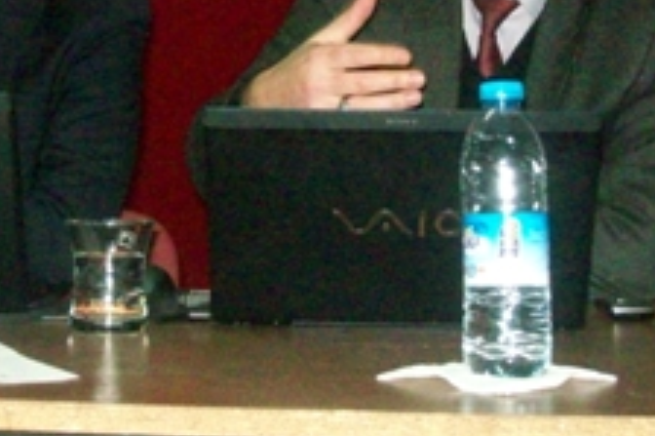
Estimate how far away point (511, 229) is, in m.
1.218
